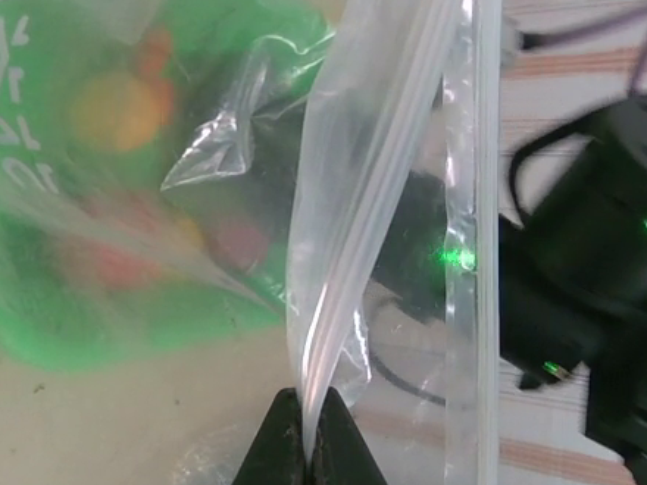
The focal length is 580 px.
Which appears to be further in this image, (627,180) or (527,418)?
(527,418)

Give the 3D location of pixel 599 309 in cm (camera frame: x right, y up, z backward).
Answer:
(11.0, -2.6, -23.3)

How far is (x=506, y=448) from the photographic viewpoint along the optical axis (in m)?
0.808

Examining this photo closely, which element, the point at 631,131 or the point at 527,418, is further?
the point at 527,418

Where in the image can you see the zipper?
(490, 160)

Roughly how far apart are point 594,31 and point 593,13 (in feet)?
0.075

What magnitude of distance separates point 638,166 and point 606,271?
0.142ft

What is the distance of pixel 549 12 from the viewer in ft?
2.473

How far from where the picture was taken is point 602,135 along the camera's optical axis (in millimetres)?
208

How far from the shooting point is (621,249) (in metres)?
0.212

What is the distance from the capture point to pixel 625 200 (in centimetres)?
20.4

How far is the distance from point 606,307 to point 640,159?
2.53 inches

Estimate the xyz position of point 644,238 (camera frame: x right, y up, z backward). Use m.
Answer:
(0.113, 0.001, -0.206)

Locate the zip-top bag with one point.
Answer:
(391, 160)

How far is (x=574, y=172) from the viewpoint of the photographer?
22.0 centimetres

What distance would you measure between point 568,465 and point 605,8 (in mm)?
594

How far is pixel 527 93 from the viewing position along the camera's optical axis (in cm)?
77.1

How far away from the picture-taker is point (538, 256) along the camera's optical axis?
0.779ft
